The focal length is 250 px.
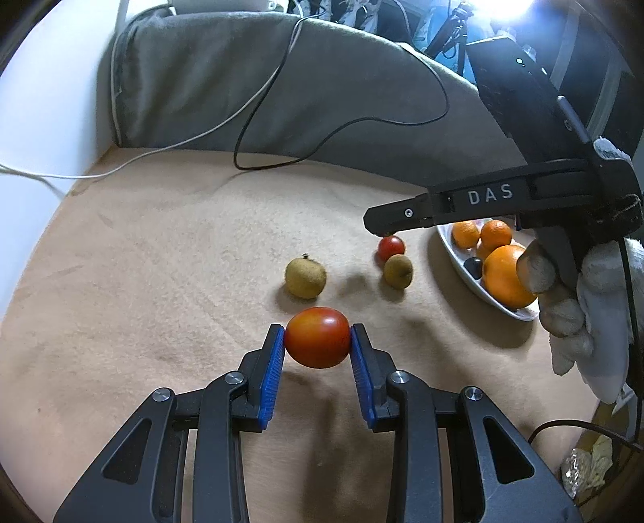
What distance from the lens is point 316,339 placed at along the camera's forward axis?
10.8 cm

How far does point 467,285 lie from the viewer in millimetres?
218

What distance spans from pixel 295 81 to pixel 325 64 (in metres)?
0.040

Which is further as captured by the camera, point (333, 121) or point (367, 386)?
point (333, 121)

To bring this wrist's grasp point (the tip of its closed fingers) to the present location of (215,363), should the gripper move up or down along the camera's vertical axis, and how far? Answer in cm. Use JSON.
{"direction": "down", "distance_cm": 1.9}

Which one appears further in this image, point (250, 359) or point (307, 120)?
point (307, 120)

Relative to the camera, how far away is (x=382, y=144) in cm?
29.4

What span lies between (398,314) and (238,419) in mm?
146

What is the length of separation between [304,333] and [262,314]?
5.2 cm

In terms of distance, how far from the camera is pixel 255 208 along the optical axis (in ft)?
0.715

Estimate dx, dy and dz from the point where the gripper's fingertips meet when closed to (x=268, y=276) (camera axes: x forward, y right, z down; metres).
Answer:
(0.044, -0.034, -0.029)

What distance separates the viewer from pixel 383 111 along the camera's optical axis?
0.257 metres

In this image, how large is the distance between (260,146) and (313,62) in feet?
0.417

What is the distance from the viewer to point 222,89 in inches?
8.63

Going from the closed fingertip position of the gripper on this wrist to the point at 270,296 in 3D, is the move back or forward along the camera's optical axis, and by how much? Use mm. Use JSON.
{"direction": "forward", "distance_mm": 33}

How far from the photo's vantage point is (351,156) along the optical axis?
0.308m

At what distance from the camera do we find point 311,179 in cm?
27.3

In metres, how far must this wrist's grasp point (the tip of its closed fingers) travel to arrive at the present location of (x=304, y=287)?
0.037

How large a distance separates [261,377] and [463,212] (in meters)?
0.100

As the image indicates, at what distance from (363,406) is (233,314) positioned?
101mm

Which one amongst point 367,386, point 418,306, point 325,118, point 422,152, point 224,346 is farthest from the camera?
point 422,152

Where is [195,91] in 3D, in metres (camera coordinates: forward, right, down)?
(0.211, -0.143, -0.207)

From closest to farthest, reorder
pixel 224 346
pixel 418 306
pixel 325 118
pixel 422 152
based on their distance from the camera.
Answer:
pixel 224 346, pixel 418 306, pixel 325 118, pixel 422 152

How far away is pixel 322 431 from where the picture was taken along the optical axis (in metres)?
0.114

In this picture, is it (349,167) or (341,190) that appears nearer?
(341,190)

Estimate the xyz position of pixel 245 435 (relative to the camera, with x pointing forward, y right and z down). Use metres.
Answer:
(0.102, -0.037, 0.087)

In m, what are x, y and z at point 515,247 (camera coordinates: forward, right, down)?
(0.195, 0.204, -0.021)
